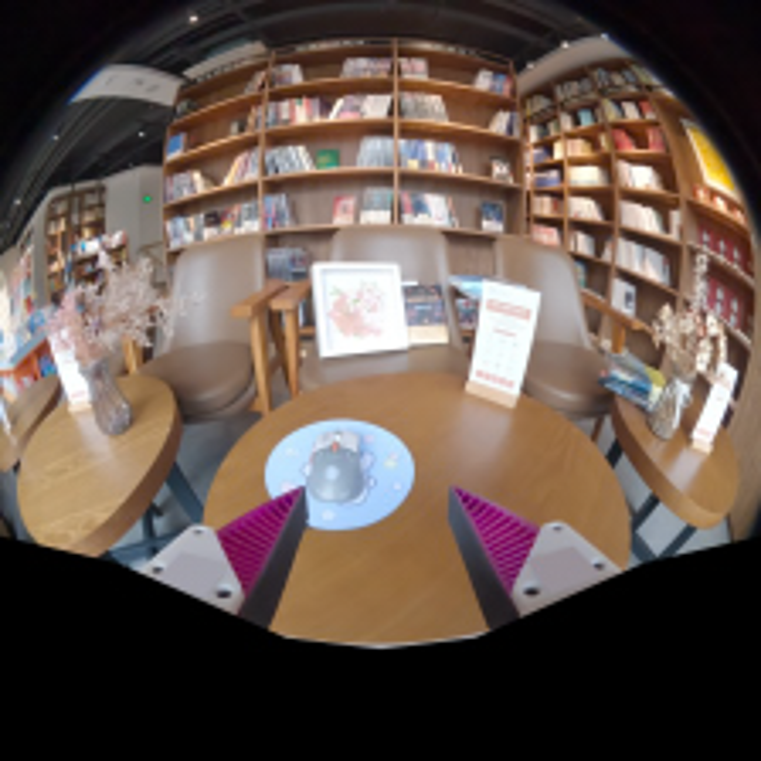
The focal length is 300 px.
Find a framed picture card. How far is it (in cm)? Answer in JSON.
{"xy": [358, 304], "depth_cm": 91.4}
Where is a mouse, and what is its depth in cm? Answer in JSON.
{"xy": [338, 473], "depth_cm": 32.3}
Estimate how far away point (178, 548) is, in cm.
7.4
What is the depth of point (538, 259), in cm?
104.6
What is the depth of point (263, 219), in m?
1.64
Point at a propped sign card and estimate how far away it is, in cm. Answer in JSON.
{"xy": [507, 314], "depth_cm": 47.0}
